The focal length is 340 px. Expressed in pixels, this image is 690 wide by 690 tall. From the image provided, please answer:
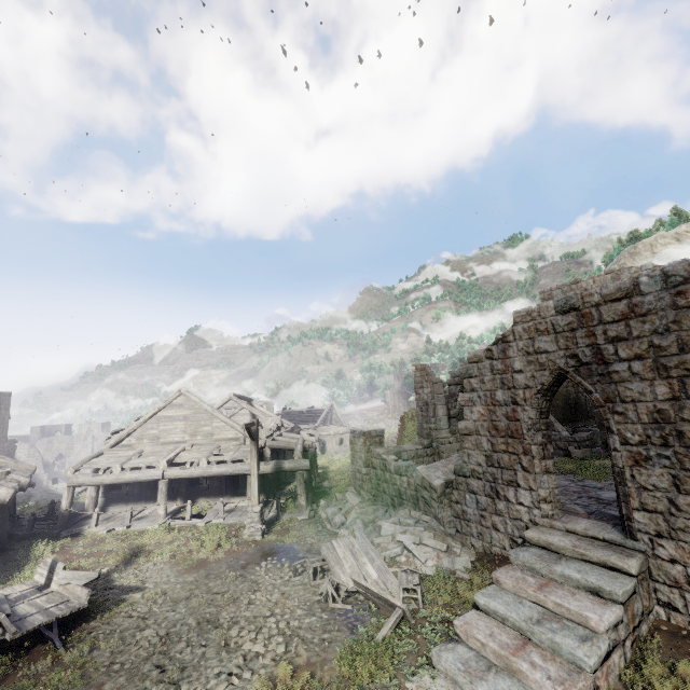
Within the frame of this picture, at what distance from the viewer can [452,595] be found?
29.8 feet

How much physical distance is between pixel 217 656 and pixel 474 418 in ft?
30.3

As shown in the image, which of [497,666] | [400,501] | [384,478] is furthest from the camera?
[384,478]

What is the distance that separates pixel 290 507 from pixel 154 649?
30.2 feet

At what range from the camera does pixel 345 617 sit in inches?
343

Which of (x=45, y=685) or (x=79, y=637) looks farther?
(x=79, y=637)

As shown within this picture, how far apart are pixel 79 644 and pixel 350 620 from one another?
21.4ft

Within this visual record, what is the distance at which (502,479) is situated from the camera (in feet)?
34.6

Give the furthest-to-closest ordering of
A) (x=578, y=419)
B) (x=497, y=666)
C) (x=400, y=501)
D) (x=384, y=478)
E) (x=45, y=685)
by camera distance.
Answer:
(x=578, y=419)
(x=384, y=478)
(x=400, y=501)
(x=45, y=685)
(x=497, y=666)

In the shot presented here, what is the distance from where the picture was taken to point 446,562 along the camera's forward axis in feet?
35.3

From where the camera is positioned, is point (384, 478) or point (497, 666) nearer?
point (497, 666)

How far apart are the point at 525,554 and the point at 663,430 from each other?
424cm

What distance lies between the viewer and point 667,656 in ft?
21.4

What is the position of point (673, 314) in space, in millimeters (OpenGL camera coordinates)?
(6984, 654, -7340)

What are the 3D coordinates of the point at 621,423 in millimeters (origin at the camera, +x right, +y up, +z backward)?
(6456, -1825, -8055)

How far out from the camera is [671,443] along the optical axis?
7305mm

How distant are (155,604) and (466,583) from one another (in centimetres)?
873

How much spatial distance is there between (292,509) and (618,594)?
1283cm

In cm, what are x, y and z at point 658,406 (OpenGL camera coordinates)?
(681, -135, -750)

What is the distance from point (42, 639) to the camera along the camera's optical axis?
8.53m

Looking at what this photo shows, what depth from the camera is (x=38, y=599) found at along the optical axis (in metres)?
9.22

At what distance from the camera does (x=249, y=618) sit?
890 centimetres

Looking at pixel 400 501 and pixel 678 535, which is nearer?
pixel 678 535
